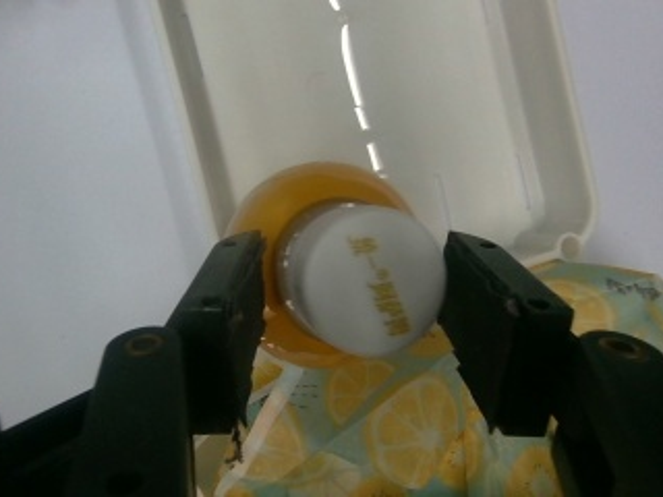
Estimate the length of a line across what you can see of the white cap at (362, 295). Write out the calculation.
Actual size ≈ 2.9 cm
Endpoints: (362, 206), (362, 355)
Apparent size = 355 - 206 = 149 px
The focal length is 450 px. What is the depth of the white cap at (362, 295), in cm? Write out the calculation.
Depth = focal length * actual size / apparent size = 450 * 2.9 / 149 = 8.8 cm
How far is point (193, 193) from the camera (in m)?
0.242
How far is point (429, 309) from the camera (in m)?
0.090
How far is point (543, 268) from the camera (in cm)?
23.3
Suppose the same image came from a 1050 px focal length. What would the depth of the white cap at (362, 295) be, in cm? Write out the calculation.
Depth = focal length * actual size / apparent size = 1050 * 2.9 / 149 = 20.4 cm
